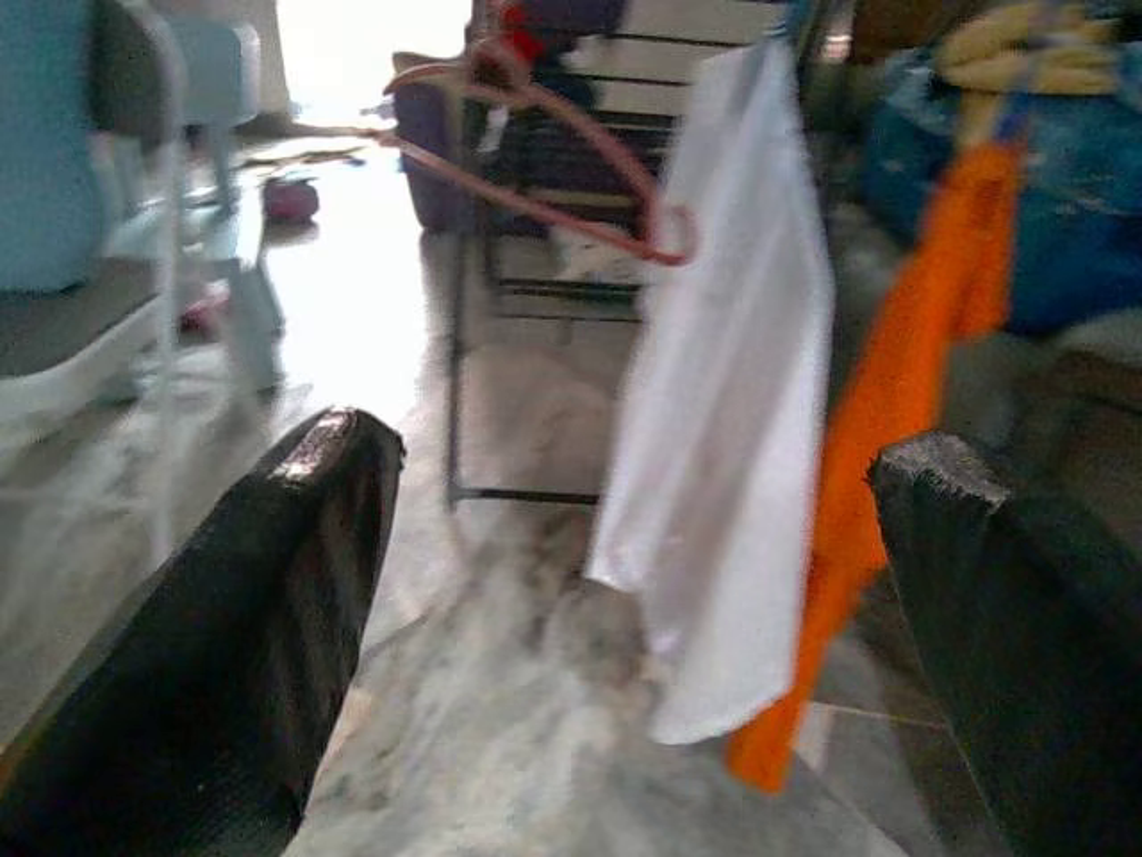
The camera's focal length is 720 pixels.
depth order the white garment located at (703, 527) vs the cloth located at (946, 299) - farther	the white garment
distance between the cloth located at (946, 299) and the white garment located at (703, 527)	25.2 cm
